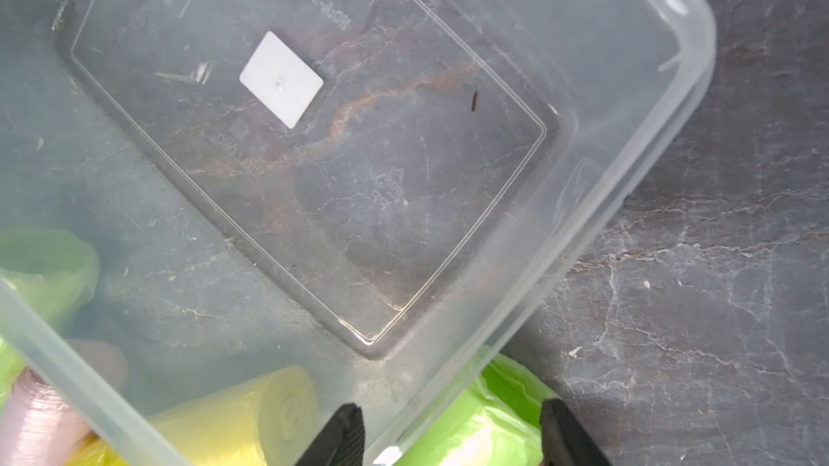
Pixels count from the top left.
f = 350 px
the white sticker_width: 4.1 centimeters
